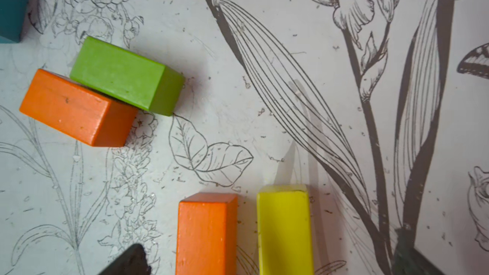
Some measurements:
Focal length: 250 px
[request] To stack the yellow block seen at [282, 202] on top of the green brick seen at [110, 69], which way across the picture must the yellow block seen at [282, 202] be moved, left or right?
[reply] left
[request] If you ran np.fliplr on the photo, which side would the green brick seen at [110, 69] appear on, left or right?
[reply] right
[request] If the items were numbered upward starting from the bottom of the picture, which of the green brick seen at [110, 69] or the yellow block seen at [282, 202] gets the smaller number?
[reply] the yellow block
